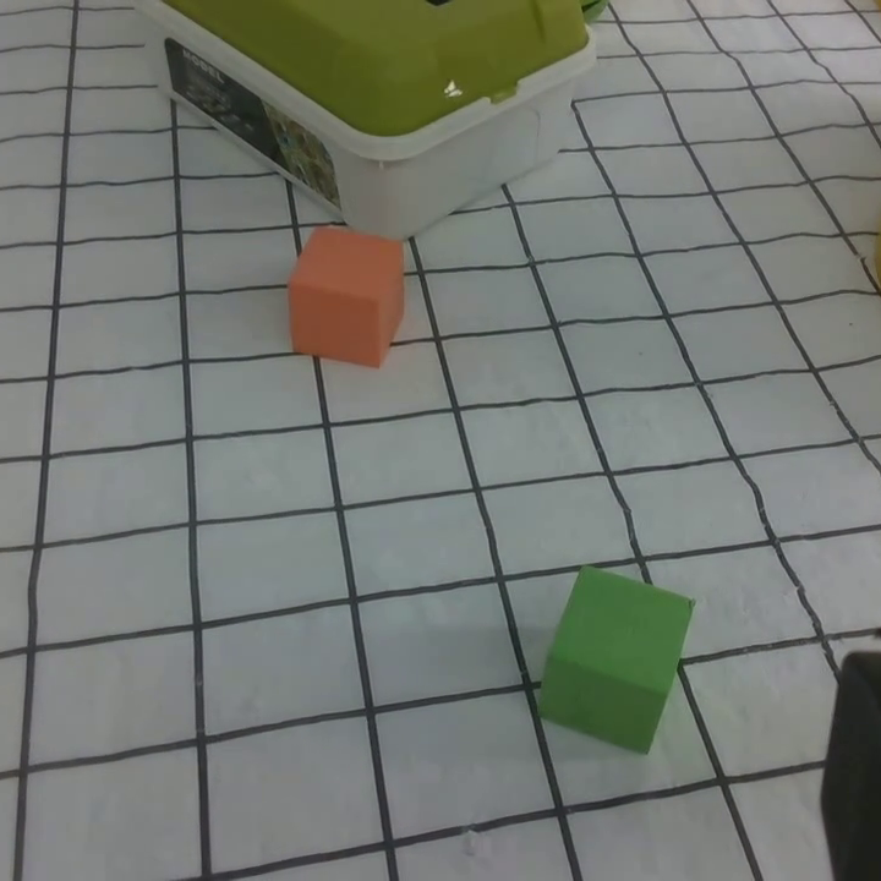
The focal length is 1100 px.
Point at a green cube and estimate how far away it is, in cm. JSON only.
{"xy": [613, 656], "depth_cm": 30.4}
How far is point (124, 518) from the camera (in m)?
0.373
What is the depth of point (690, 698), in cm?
34.1
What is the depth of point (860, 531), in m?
0.391
